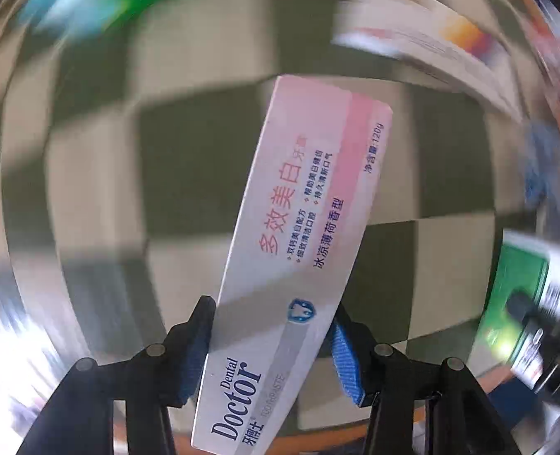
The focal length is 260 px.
(1) Distance, the checkered cloth at pixel x=92, y=185 to the point at x=221, y=188 (inches)? Use a full sentence.
Solution: The checkered cloth at pixel x=92, y=185 and the point at x=221, y=188 sit about 3.6 inches from each other.
(2) What's the 3D distance the point at x=177, y=348 to the point at x=337, y=312 (inches)? Use a full sentence.
Solution: The straight-line distance between the point at x=177, y=348 and the point at x=337, y=312 is 2.4 inches.
(3) Do you think the checkered cloth at pixel x=92, y=185 or the point at x=292, y=239 is closer to the camera? Use a full sentence.
Solution: Comparing how far the checkered cloth at pixel x=92, y=185 and the point at x=292, y=239 are from the camera, the nearer is the point at x=292, y=239.
(4) Which object, the point at x=177, y=348 or the point at x=159, y=226, has more distance to the camera? Use a full sentence.
Solution: Comparing how far the point at x=177, y=348 and the point at x=159, y=226 are from the camera, the farther is the point at x=159, y=226.
(5) I'd like the distance from the camera to the point at x=84, y=135. Report lengths in inches. Use a full sentence.
Solution: Along the camera's viewing axis, the point at x=84, y=135 is 5.1 inches out.
(6) From the camera, how far is the point at x=221, y=188 (inches)? Use a full sentence.
Solution: Measured from the camera, the point at x=221, y=188 is 5.4 inches away.
(7) How far into the scene is the point at x=337, y=312, counting from the camera (inches)? Use a full sentence.
Solution: The point at x=337, y=312 lies at roughly 3.7 inches from the camera.
